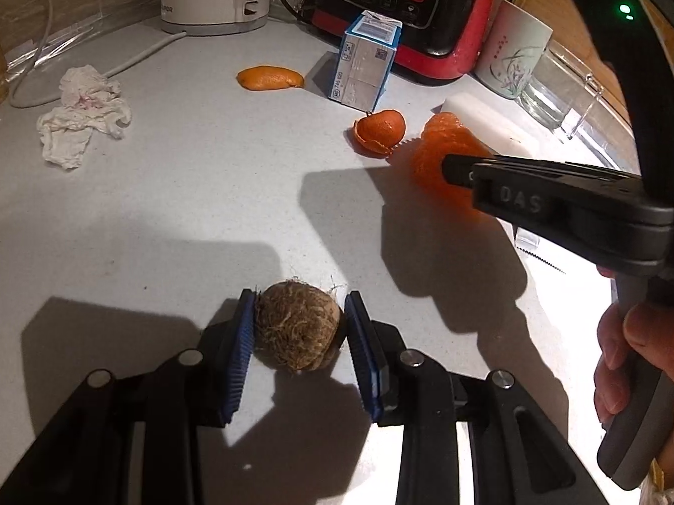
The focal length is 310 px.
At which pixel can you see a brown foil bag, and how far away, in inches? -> Can't see any brown foil bag.
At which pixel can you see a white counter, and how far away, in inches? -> (185, 193), 6.4 inches
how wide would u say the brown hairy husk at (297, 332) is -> Approx. 1.2 inches.
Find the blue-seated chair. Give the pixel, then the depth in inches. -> No blue-seated chair in view.
